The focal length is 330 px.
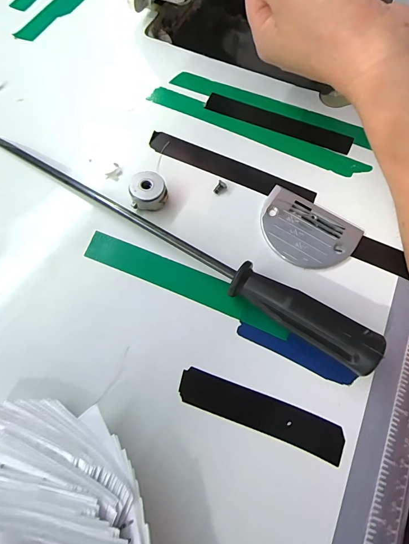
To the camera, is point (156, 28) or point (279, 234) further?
point (156, 28)

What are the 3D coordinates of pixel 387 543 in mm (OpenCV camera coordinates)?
(87, 128, 158)

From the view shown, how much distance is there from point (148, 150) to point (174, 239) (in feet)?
0.256

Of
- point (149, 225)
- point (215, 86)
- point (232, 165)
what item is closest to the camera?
point (149, 225)

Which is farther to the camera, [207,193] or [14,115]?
[14,115]

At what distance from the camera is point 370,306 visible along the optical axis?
18.8cm

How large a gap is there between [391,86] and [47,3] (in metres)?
0.300

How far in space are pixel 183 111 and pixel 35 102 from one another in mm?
110

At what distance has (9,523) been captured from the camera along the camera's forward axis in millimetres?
141

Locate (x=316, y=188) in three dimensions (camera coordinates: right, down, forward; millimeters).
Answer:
(76, -57, 215)

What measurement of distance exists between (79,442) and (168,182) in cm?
15.5

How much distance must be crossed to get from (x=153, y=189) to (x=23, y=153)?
98 millimetres

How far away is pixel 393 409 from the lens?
0.560ft

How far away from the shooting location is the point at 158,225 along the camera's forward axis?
0.204 m

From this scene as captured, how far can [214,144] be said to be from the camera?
229 millimetres

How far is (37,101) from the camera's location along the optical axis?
9.68 inches

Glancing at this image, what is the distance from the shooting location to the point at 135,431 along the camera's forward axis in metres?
0.158

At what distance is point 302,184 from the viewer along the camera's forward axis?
21.6 centimetres

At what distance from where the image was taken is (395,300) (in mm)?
188

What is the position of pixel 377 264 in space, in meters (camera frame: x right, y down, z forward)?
(0.107, -0.005, 0.196)

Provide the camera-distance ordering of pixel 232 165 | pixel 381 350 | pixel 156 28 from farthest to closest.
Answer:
pixel 156 28, pixel 232 165, pixel 381 350

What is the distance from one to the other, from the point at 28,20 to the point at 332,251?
0.312 m

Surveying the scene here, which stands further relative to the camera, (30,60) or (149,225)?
(30,60)
